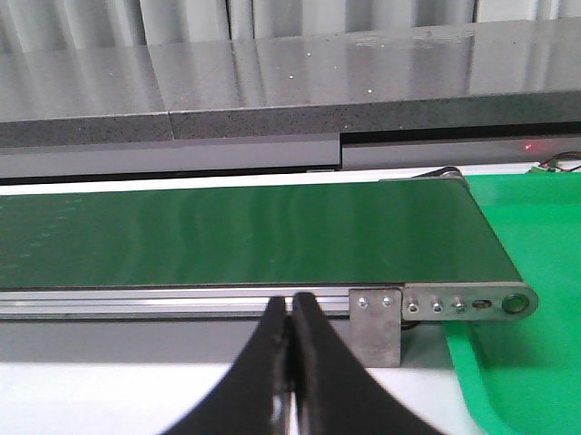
> What move do the gripper fingers need, in their own frame, to reach the green tray near (519,367)?
A. 6.0 inches left, 5.4 inches down, 5.9 inches forward B. 6.0 inches right, 5.4 inches down, 5.9 inches forward C. 6.0 inches left, 5.4 inches up, 5.9 inches forward D. 6.0 inches right, 5.4 inches up, 5.9 inches forward
B. 6.0 inches right, 5.4 inches down, 5.9 inches forward
